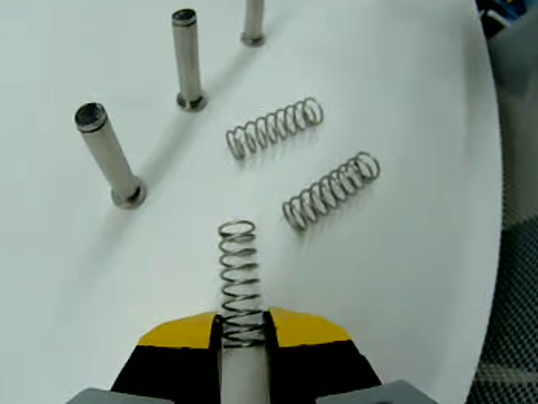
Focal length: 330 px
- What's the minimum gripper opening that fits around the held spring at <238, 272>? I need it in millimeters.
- 16 mm
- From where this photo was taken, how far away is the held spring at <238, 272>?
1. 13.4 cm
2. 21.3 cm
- 1.
